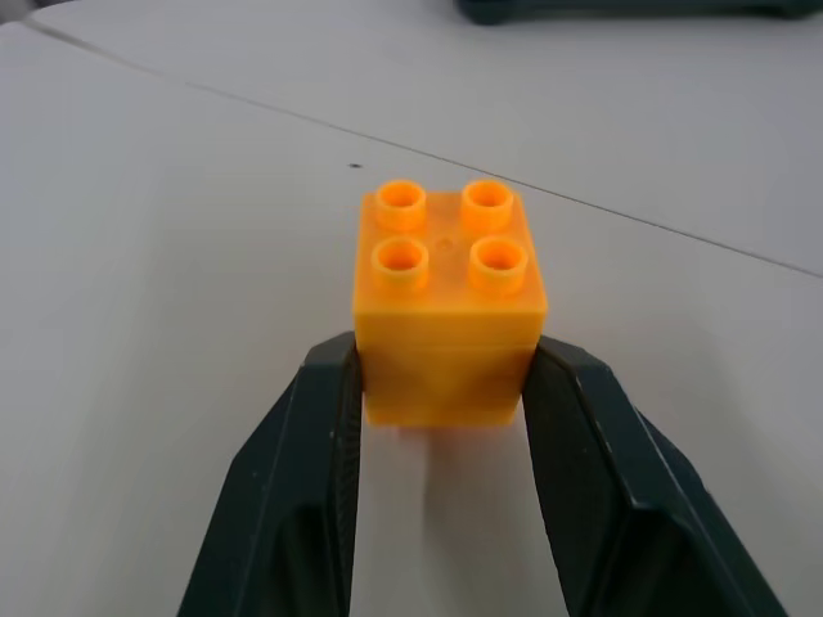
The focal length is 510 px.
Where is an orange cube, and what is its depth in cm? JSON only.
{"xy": [448, 277], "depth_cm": 8.5}
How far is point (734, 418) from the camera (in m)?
0.11
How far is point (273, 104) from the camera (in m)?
0.23
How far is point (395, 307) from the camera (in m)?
0.08
